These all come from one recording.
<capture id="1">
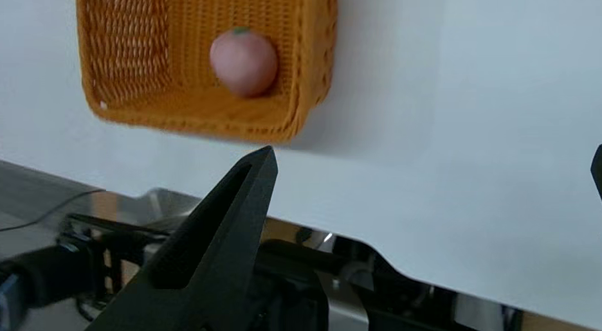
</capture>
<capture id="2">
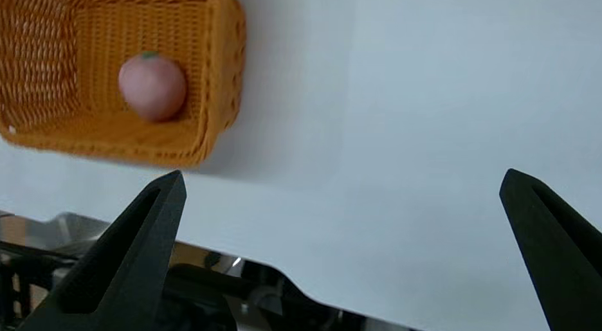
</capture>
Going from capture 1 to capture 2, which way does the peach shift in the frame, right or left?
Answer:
Left.
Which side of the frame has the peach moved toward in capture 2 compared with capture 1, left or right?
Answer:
Left.
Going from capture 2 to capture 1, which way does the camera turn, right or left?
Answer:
Left.
